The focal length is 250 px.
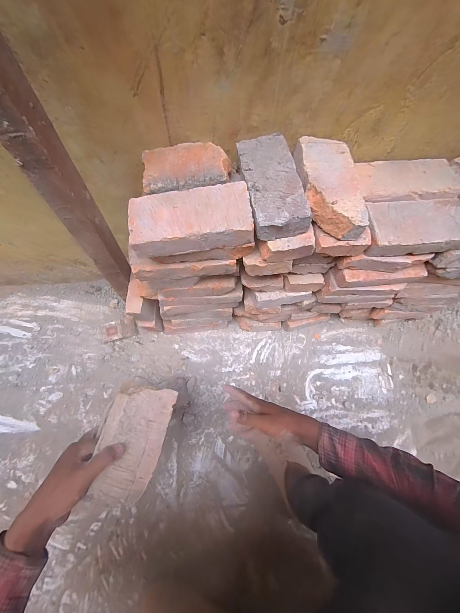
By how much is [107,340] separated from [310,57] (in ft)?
2.47

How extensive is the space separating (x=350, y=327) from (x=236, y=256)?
523 mm

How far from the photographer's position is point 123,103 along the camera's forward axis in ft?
1.23

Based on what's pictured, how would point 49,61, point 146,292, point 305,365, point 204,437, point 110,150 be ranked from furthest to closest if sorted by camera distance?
point 305,365 → point 204,437 → point 146,292 → point 110,150 → point 49,61

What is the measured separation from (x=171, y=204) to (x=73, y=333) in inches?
23.04

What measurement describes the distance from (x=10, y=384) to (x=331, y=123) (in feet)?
3.20

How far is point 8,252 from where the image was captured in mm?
674

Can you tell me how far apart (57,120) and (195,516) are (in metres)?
0.82

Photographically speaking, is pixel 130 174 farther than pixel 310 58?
Yes

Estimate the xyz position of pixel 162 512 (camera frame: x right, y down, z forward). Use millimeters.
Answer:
(-157, 478, 591)

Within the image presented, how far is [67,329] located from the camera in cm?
76.3

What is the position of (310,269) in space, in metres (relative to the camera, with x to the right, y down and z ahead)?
(0.161, -0.075, 0.511)

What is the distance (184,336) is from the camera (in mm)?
764

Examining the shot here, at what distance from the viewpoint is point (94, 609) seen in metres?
0.53

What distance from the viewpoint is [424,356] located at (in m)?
0.77

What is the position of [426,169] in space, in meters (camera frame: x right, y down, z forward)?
(0.376, -0.262, 0.484)

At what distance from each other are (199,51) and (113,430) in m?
0.54

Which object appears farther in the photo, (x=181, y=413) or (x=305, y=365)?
(x=305, y=365)

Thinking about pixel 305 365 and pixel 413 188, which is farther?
pixel 305 365

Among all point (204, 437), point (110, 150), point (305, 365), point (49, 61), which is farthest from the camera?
point (305, 365)

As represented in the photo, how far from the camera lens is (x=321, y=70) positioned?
14.20 inches

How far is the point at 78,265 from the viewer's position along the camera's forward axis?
0.75m

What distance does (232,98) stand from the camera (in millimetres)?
384
